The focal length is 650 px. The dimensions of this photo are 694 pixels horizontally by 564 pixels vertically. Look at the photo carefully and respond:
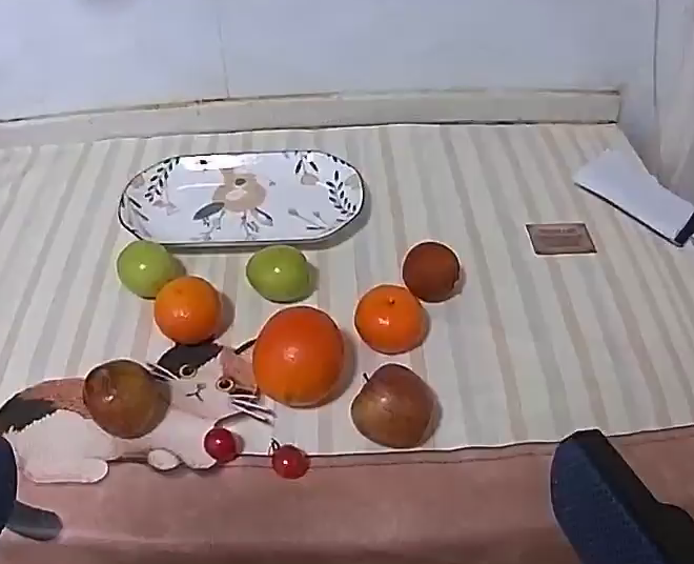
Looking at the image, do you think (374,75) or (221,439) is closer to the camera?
(221,439)

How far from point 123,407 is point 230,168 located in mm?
359

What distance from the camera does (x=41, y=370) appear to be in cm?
58.1

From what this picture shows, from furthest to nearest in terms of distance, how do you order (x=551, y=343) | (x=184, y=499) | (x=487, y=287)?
(x=487, y=287) → (x=551, y=343) → (x=184, y=499)

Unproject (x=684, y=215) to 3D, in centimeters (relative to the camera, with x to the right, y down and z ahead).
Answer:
(42.0, -7.7, 72.5)

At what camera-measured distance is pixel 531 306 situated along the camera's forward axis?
2.106 ft

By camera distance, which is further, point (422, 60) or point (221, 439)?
point (422, 60)

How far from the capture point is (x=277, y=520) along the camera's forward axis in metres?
0.488

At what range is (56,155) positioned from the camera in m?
0.824

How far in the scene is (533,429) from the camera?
54.4 centimetres

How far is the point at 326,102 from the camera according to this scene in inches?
33.00

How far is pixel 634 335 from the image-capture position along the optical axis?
24.23 inches

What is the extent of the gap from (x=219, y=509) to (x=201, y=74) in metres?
0.556

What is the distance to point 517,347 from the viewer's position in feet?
1.996

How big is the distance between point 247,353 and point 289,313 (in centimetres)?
7.8

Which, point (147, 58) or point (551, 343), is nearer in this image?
point (551, 343)

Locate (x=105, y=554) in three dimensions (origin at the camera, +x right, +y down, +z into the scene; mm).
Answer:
(-191, 225, 472)

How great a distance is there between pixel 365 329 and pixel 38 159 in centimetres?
54.3

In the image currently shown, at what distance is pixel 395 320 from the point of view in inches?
22.89

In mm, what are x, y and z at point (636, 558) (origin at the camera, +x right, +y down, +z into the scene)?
(45, 42, 86)

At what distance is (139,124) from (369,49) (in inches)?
12.84

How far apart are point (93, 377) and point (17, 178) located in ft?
1.389

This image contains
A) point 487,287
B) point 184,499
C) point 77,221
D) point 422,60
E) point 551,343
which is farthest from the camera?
point 422,60
